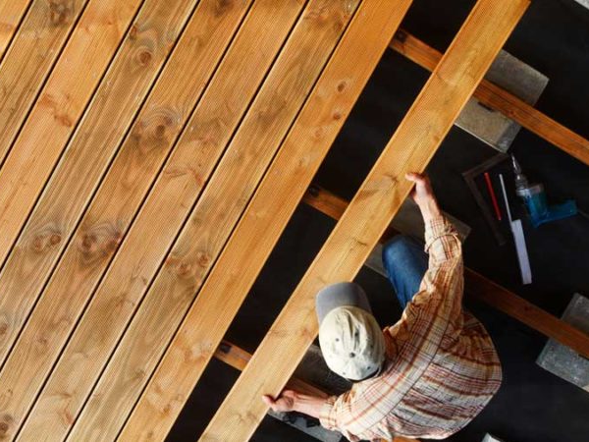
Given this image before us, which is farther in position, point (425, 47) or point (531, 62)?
point (531, 62)

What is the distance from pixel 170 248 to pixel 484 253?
186 centimetres

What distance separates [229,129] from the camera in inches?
120

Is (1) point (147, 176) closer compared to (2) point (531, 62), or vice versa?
(1) point (147, 176)

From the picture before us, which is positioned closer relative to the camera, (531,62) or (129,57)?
(129,57)

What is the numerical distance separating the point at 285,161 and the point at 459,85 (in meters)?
0.83

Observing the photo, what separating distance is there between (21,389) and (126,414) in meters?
0.50

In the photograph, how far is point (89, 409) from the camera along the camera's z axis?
3.15 metres

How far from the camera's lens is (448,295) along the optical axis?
112 inches

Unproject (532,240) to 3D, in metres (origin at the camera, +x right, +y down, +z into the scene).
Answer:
(1.36, 0.11, 3.92)

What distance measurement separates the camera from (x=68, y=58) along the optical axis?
298cm

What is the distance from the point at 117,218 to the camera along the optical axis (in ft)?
10.00

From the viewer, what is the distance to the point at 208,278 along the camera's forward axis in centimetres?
308

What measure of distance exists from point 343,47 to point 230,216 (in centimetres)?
90

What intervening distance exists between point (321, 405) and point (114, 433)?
3.23 feet

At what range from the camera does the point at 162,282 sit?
3.09 meters

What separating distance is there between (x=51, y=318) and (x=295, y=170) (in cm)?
131

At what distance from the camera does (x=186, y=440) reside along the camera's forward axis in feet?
13.1

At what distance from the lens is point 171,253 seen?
3.07m

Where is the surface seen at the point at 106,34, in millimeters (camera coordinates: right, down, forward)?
(-833, -824, 2982)

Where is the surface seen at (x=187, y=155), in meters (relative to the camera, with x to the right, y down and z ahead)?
(-0.48, -0.29, 3.04)
